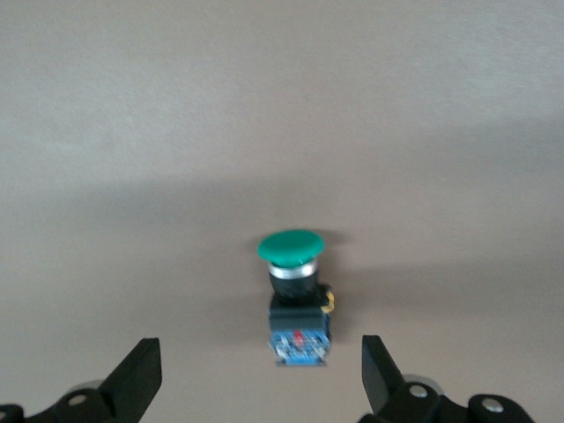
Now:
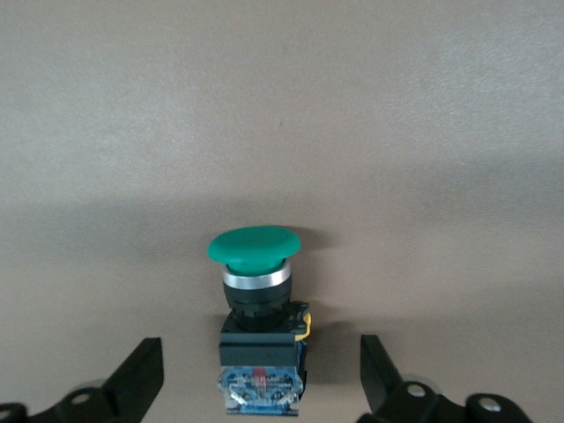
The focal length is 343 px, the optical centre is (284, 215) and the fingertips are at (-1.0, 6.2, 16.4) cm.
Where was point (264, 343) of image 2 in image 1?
[300, 315]
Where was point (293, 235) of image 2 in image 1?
[318, 238]
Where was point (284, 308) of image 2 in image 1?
[314, 290]
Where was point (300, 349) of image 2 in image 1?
[326, 319]
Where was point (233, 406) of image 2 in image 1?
[280, 360]
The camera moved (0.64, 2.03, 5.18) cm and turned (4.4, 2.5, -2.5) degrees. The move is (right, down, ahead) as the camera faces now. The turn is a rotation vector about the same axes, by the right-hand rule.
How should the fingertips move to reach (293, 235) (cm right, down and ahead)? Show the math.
In image 1: (318, 238)
Lens distortion: small
Corrected for the turn = (318, 238) rotated by (-4.4, -2.5, 2.5) degrees = (302, 266)
Disparity in y = 266 - 235 = 31 px
Pixels from centre = 266 - 215 = 51 px
Depth = (focal length × move down - pixels from centre × move ahead) / disparity = (343 × 2.03 - 51 × 5.18) / 31 = (696.29 - 264.18) / 31 = 432.11 / 31 = 13.9 cm
Right of the camera = (x - centre x) × depth / focal length = (293 - 284) × 13.9 / 343 = 0.4 cm
Down from the camera = (y - centre y) × depth / focal length = (235 - 215) × 13.9 / 343 = 0.8 cm
From the fingertips = (right, down, depth) - fingertips = (0.4, 0.8, 13.9) - (-1.0, 6.2, 16.4) = (1.4, -5.4, -2.5) cm
Is that point where the fingertips would close? no
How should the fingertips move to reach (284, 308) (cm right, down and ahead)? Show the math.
In image 1: (314, 290)
Lens distortion: small
Corrected for the turn = (314, 290) rotated by (-4.4, -2.5, 2.5) degrees = (295, 319)
Disparity in x = 295 - 284 = 11 px
Pixels from centre = 295 - 284 = 11 px
Depth = (focal length × move right - pixels from centre × move ahead) / disparity = (343 × 0.64 - 11 × 5.18) / 11 = (219.52 - 56.98) / 11 = 162.54 / 11 = 14.8 cm
Right of the camera = (x - centre x) × depth / focal length = (284 - 284) × 14.8 / 343 = 0.0 cm
Down from the camera = (y - centre y) × depth / focal length = (308 - 215) × 14.8 / 343 = 4.0 cm
From the fingertips = (right, down, depth) - fingertips = (0.0, 4.0, 14.8) - (-1.0, 6.2, 16.4) = (1.0, -2.2, -1.6) cm
Is that point where the fingertips would close? no
